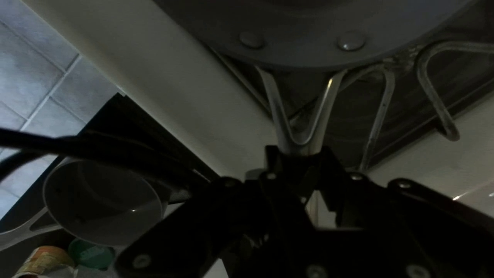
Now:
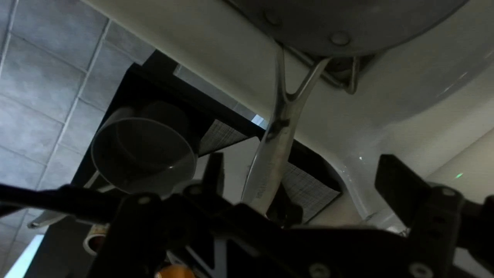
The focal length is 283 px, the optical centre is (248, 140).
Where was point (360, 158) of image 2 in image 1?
hidden
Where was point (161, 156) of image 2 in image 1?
[125, 196]
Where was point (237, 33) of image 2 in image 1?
[241, 115]
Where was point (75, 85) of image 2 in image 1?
[48, 82]
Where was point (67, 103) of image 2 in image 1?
[35, 99]
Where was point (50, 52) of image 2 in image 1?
[30, 43]
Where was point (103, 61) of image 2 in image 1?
[86, 64]
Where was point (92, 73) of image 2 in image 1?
[70, 74]
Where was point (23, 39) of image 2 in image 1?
[3, 24]
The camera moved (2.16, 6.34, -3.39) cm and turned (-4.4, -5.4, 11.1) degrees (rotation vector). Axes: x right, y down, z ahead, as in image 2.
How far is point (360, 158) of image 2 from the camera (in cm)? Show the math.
Same point in image 1: hidden, so can't triangulate
Depth by eye ~ 36.2 cm
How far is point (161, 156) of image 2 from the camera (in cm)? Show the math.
Same point in image 1: (125, 196)
Lens distortion: small
Corrected for the turn = (125, 196) rotated by (4.4, 5.4, -11.1) degrees = (167, 191)
Disparity in y = 191 - 156 = 35 px
Pixels from centre = 191 - 140 = 51 px
Depth = (focal length * move down - pixels from centre * move ahead) / disparity = (283 * 6.34 - 51 * (-3.39)) / 35 = (1794.22 - (-172.89)) / 35 = 1967.11 / 35 = 56.2 cm
